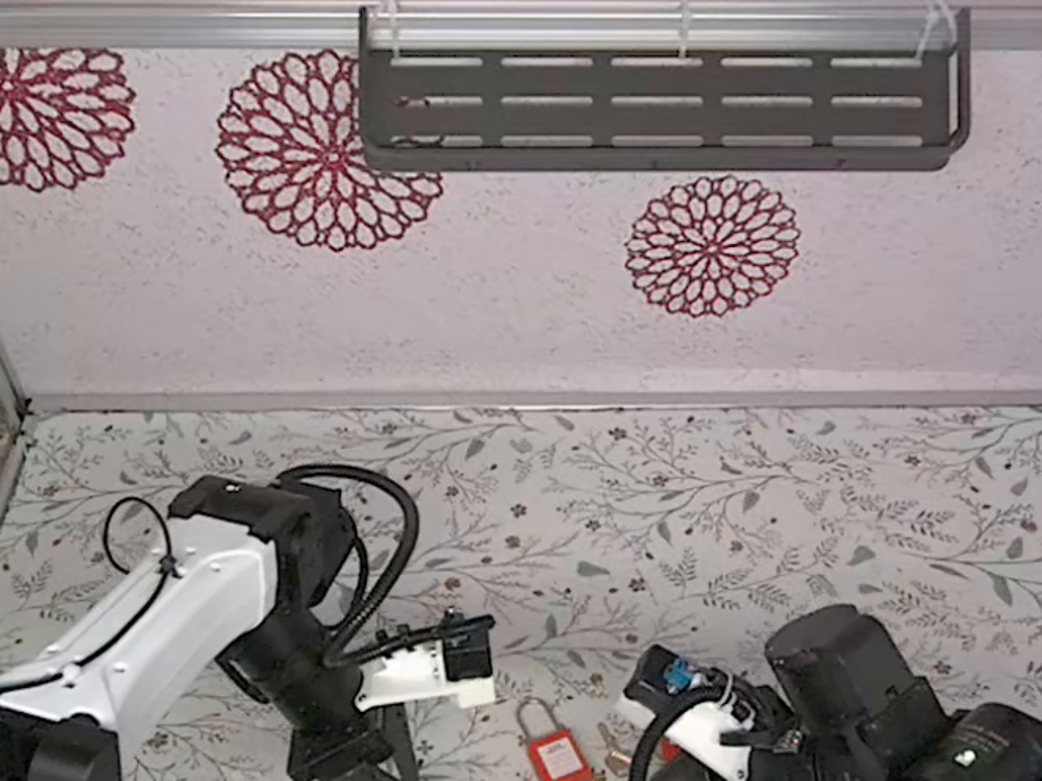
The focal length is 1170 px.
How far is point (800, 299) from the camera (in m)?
1.195
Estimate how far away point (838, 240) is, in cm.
114.1
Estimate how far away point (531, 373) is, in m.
1.261
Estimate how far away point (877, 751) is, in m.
0.611
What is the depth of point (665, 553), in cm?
111.5
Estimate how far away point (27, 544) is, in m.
1.124
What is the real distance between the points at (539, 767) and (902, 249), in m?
0.620
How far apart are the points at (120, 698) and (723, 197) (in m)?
0.787
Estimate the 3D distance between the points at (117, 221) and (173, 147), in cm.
10.1
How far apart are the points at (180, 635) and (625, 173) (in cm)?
67.3
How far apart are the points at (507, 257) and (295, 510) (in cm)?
55.1
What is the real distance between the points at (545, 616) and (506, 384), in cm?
31.6
